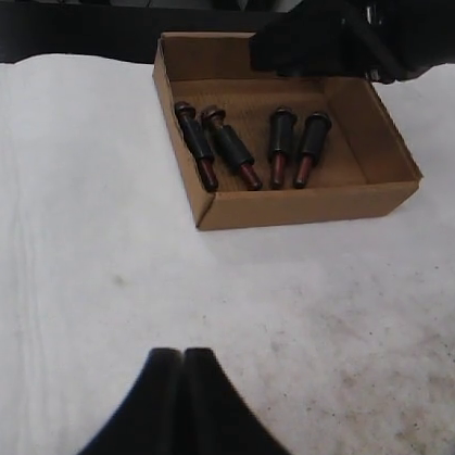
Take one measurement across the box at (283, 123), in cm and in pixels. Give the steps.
Physical size ≈ 16.6 cm
Opposite edges: (168, 132), (389, 116)
Apparent size = √((389 − 168)² + (132 − 116)²) = 222 px
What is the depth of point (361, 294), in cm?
35.6
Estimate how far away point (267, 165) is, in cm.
40.0
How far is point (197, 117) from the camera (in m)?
0.410
